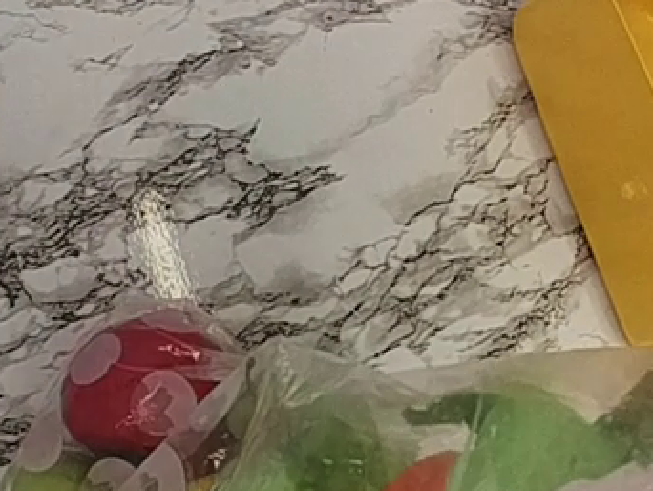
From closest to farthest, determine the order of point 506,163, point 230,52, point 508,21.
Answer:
point 230,52 → point 506,163 → point 508,21

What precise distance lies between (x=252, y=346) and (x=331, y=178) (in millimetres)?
106

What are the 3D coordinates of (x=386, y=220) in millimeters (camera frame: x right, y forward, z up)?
(34, 369, 14)

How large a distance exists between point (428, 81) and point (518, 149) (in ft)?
0.24

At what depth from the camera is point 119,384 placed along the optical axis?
23.8 centimetres

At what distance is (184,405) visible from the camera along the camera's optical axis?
0.24m

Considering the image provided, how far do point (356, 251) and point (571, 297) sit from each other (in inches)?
5.74

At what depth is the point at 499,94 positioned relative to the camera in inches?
16.41

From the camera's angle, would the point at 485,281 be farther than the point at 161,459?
Yes

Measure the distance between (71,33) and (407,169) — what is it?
21.8 cm

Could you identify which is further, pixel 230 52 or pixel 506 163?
pixel 506 163

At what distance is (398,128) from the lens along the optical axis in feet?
1.27

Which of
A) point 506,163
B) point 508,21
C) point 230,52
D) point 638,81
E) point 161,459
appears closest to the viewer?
point 161,459

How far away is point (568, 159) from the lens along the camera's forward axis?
1.289ft

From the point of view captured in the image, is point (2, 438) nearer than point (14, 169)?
Yes

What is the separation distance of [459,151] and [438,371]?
0.453ft

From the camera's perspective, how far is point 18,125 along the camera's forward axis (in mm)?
329

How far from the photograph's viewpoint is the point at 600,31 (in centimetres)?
32.9

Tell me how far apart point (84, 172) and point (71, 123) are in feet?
0.10

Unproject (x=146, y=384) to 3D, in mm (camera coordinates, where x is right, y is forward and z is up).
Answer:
(-70, 238, -52)

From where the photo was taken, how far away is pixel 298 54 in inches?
15.14

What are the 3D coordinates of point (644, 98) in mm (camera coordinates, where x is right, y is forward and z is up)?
(166, 307, 81)

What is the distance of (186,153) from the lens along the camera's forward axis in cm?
34.9
